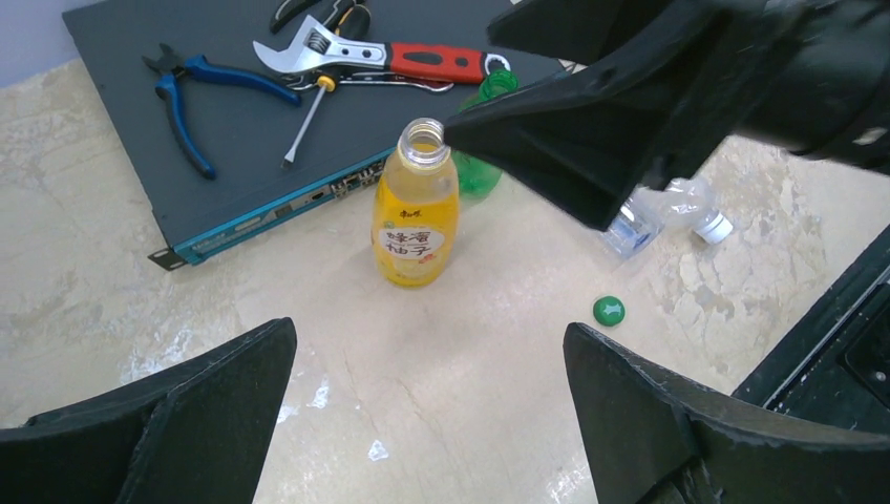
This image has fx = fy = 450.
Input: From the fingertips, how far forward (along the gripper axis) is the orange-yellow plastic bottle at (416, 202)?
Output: 0.144 m
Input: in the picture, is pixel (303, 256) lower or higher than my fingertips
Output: higher
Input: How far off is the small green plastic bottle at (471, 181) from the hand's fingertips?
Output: 0.322 m
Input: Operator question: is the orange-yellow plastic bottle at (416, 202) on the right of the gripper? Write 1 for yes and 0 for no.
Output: 0
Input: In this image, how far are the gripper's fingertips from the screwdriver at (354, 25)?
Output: 0.415 m
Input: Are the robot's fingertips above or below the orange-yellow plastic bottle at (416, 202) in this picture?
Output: below
